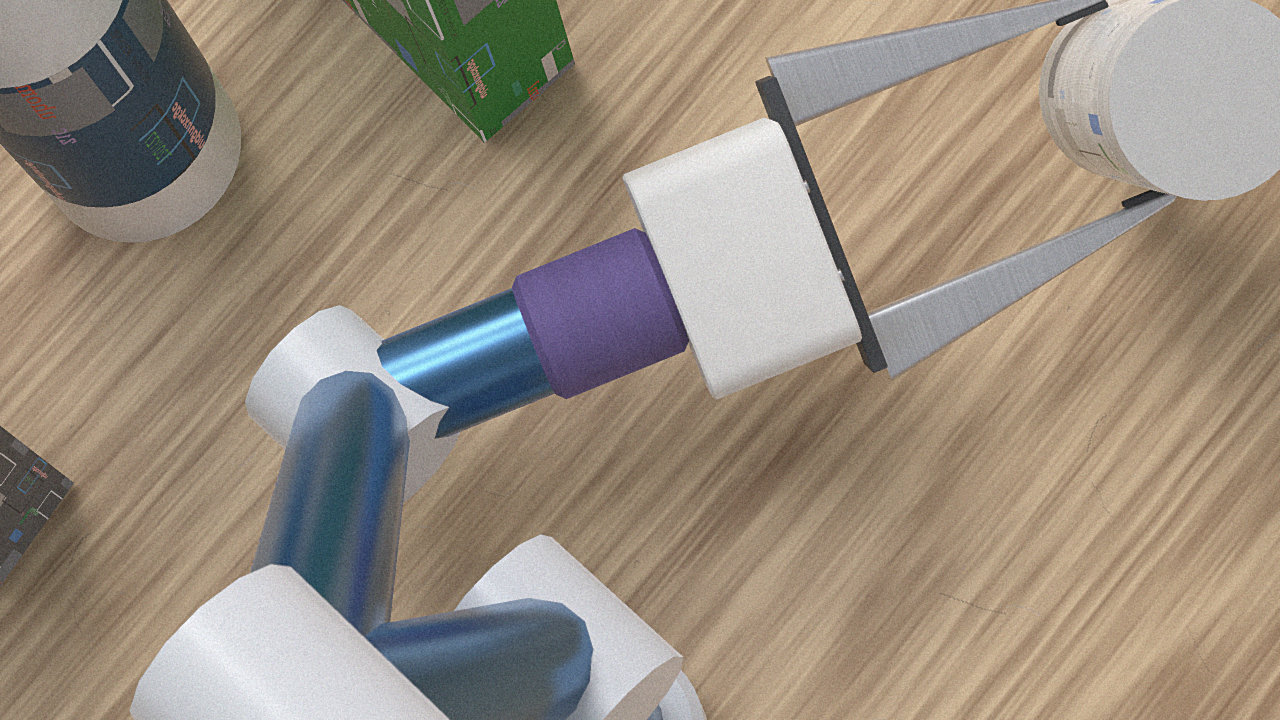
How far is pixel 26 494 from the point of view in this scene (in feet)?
2.971

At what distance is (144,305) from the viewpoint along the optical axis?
0.960 meters

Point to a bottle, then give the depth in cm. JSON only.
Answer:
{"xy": [1168, 95], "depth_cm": 74.8}

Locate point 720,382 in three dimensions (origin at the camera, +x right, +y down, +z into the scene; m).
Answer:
(0.029, 0.008, 0.800)

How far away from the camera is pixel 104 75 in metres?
0.843

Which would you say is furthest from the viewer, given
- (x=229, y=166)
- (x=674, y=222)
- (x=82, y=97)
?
(x=229, y=166)

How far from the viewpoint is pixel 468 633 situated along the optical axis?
0.621 meters

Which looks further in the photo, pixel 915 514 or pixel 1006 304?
pixel 915 514

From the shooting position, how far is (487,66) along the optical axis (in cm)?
91.7

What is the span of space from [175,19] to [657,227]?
23.6cm

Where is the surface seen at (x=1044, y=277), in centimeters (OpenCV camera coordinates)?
(14.8, -3.0, 82.3)

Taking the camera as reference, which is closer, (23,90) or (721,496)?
(23,90)

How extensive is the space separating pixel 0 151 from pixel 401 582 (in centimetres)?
27.1

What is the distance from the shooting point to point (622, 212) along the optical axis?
95.1cm

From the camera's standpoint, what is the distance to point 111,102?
33.81 inches

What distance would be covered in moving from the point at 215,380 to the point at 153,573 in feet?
0.278

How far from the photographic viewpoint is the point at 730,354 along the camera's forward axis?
0.798 m

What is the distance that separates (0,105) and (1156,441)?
46.5cm
